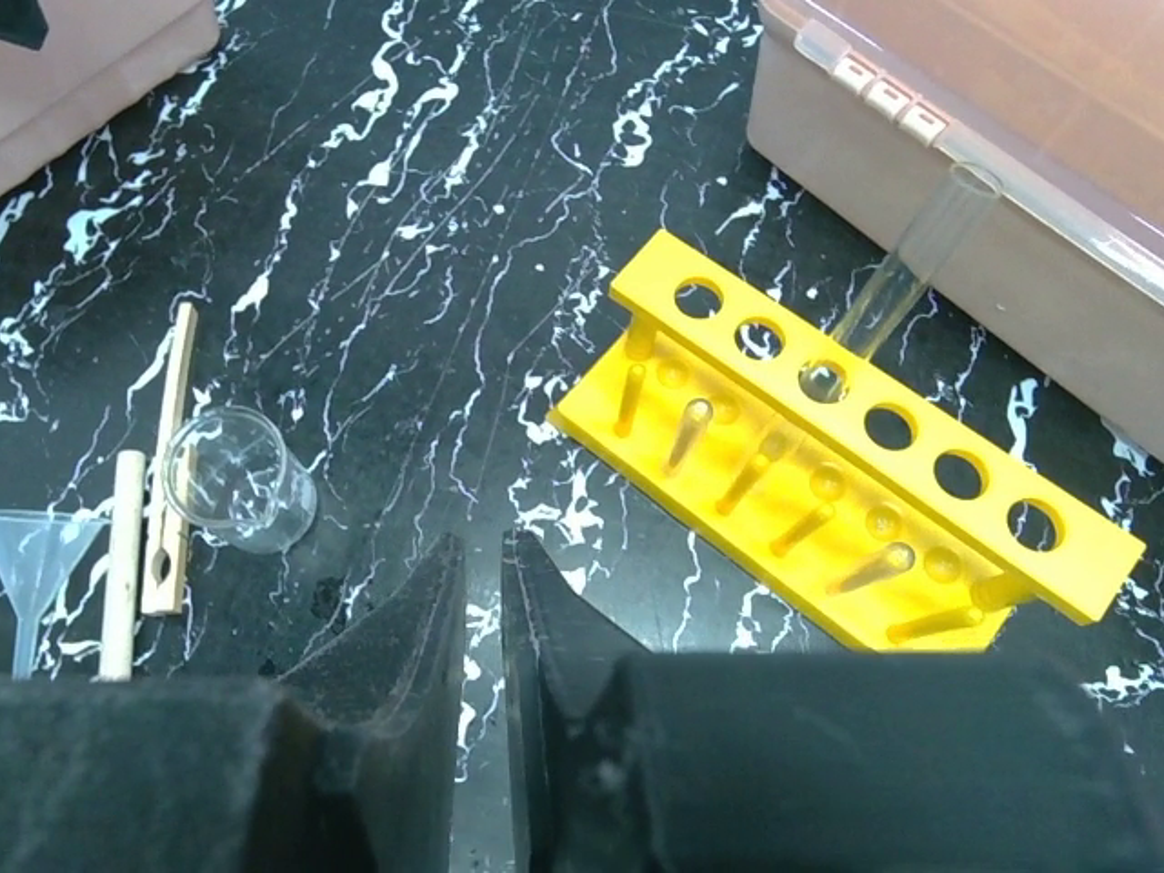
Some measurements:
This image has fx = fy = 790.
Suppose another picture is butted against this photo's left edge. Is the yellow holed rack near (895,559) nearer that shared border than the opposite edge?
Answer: no
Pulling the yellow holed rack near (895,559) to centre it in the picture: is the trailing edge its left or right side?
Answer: right
